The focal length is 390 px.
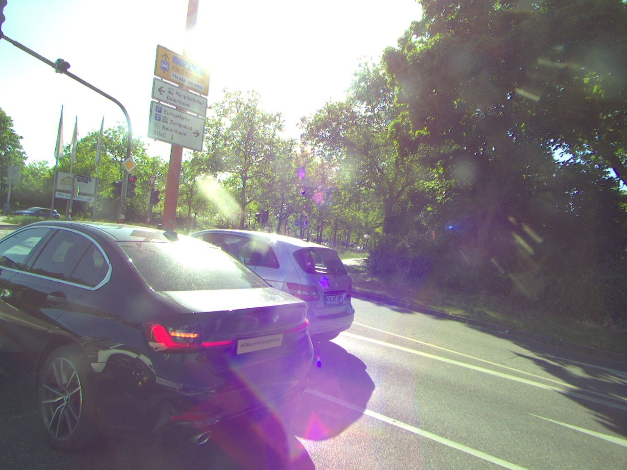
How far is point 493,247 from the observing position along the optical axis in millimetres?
15448

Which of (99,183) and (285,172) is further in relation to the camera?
(99,183)

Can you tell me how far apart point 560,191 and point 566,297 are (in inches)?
173

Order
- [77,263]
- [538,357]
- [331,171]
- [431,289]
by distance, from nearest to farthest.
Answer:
[77,263] < [538,357] < [431,289] < [331,171]

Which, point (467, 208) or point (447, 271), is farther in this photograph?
point (447, 271)

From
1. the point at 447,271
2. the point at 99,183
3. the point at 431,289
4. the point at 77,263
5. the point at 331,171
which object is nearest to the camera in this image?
the point at 77,263

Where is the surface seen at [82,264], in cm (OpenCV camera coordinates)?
(-173, 21, 286)

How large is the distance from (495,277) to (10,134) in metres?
66.6

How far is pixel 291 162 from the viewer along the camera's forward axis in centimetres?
3615

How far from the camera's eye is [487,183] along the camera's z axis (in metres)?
11.7

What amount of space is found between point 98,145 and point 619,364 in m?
38.8

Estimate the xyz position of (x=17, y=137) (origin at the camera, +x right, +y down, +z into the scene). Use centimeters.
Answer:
(-4367, -1382, 5658)

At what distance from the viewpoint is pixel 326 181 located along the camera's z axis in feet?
99.1

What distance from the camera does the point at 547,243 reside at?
46.8ft

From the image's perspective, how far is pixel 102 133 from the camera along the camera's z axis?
35.2 m

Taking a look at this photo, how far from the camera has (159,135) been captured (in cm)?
1261

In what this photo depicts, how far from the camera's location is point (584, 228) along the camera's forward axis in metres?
14.5

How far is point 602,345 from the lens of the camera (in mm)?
8946

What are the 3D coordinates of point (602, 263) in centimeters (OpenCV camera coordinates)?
(965, 93, 1310)

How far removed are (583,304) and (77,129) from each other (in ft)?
133

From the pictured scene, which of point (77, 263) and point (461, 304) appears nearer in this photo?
point (77, 263)

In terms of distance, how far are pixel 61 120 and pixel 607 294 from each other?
3873cm

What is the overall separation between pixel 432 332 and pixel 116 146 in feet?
128
